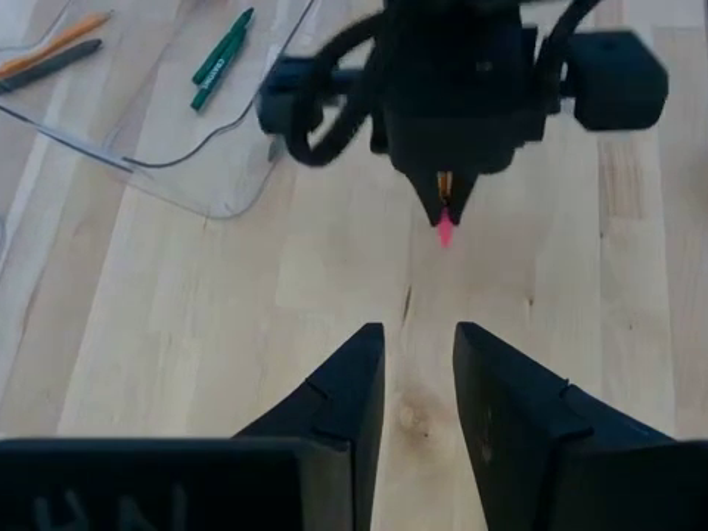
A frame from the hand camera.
I wonder if the spot at (49, 83) is further away from the camera than the spot at (407, 332). Reply YES or NO. -> YES
Distance between the spot at (496, 419) and the spot at (167, 61) please
Reply in plain English. -> The distance separating the spot at (496, 419) and the spot at (167, 61) is roughly 45.8 centimeters.
How far does the spot at (407, 332) sit from the spot at (71, 278)? Reply in plain English. -> The vector from the spot at (71, 278) to the spot at (407, 332) has a length of 26.6 centimeters.
